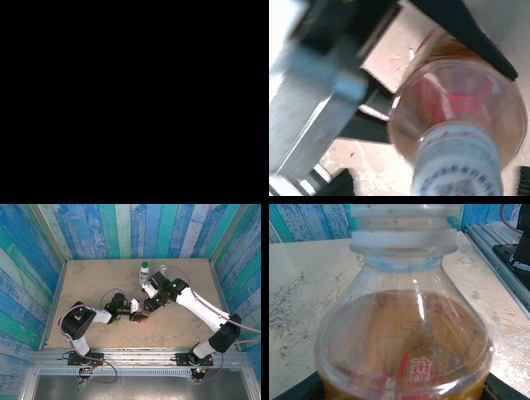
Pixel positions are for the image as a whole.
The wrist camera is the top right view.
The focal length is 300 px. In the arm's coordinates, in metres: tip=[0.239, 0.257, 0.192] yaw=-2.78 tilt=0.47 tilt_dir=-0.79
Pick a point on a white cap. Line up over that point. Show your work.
White cap: pixel (457, 192)
Going straight down, the gripper lands at: (437, 182)
Error right in the picture ≈ 0.007 m
Error up in the picture ≈ -0.002 m
Picture right, in the arm's axes = (cos(yaw), sin(yaw)) = (cos(-2.78), sin(-2.78)) = (-0.935, -0.354)
Picture up, in the arm's axes = (-sin(yaw), cos(yaw)) = (0.354, -0.935)
Move = error right * picture right + error up * picture up = 0.007 * (-0.935, -0.354) + (-0.002) * (0.354, -0.935) = (-0.007, -0.001) m
Target = tip + move = (0.239, 0.257) + (-0.007, -0.001) = (0.232, 0.256) m
Distance to move = sqrt((-0.007)^2 + (-0.001)^2) = 0.007 m
Lined up before the move (within 0.02 m)? 0.007 < 0.02, so yes
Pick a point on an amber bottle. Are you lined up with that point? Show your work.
Amber bottle: pixel (457, 102)
Going straight down, the gripper lands at: (437, 182)
Error right in the picture ≈ 0.003 m
Error up in the picture ≈ 0.022 m
Picture right, in the arm's axes = (cos(yaw), sin(yaw)) = (cos(-2.78), sin(-2.78)) = (-0.935, -0.354)
Picture up, in the arm's axes = (-sin(yaw), cos(yaw)) = (0.354, -0.935)
Move = error right * picture right + error up * picture up = 0.003 * (-0.935, -0.354) + 0.022 * (0.354, -0.935) = (0.005, -0.022) m
Target = tip + move = (0.239, 0.257) + (0.005, -0.022) = (0.244, 0.235) m
Distance to move = sqrt(0.005^2 + (-0.022)^2) = 0.023 m
Lined up (within 0.02 m)? 0.023 >= 0.02, so no
